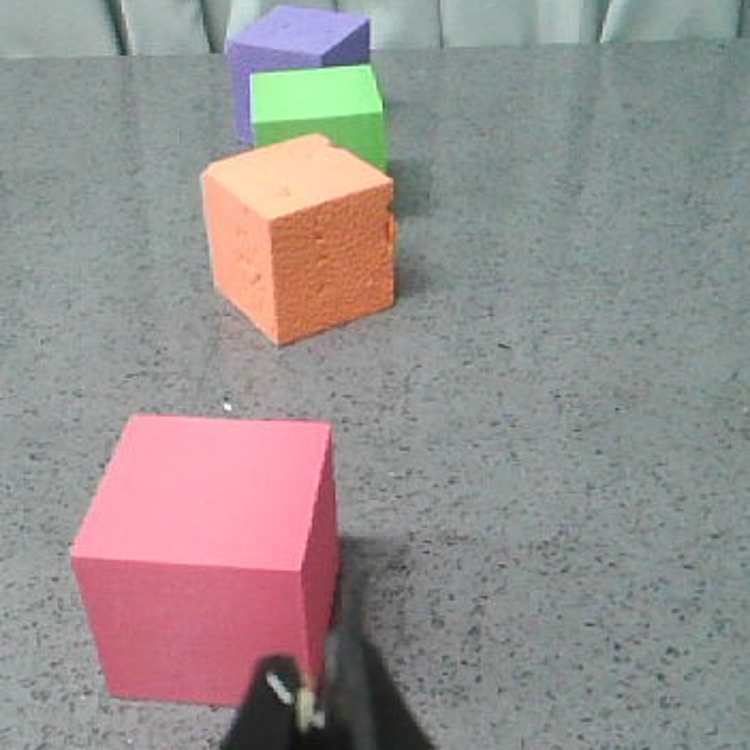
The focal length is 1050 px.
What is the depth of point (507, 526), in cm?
35.7
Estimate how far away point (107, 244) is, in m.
0.530
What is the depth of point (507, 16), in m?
0.703
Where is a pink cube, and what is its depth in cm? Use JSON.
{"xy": [206, 554], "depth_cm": 27.2}
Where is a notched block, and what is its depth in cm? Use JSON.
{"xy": [295, 212], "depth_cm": 41.5}
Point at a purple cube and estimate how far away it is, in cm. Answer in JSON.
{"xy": [295, 37], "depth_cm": 57.4}
